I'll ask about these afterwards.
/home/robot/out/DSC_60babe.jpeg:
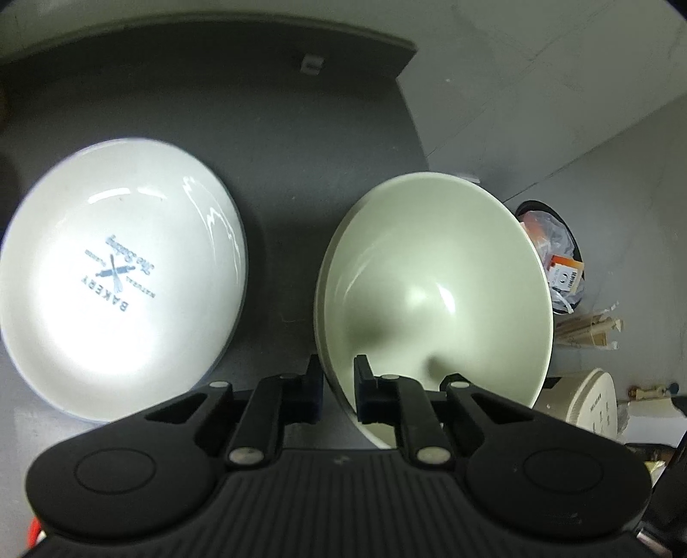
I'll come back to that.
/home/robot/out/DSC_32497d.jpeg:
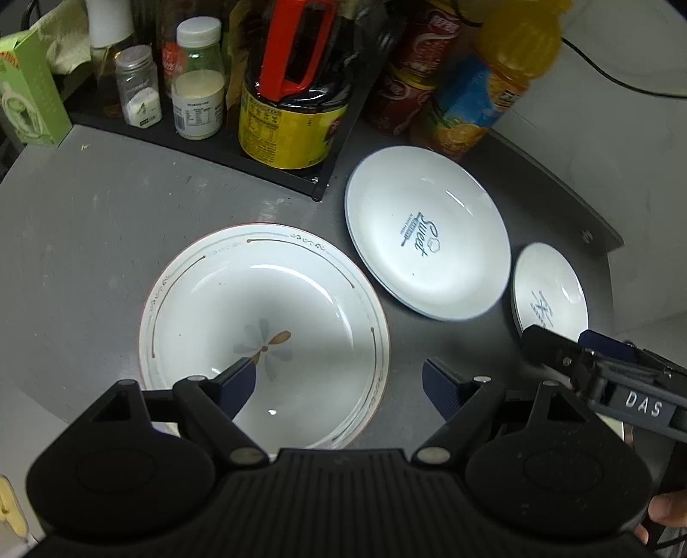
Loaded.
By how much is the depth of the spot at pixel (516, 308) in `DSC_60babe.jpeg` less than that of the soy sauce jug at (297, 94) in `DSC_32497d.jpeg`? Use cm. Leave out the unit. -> 3.3
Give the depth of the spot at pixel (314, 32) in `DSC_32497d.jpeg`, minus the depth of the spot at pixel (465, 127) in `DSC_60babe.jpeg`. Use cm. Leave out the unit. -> -25.8
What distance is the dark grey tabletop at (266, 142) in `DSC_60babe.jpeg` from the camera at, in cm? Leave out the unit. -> 22.5
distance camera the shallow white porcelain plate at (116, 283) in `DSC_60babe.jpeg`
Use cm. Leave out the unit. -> 16.2
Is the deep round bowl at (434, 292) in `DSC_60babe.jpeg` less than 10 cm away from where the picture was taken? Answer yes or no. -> No
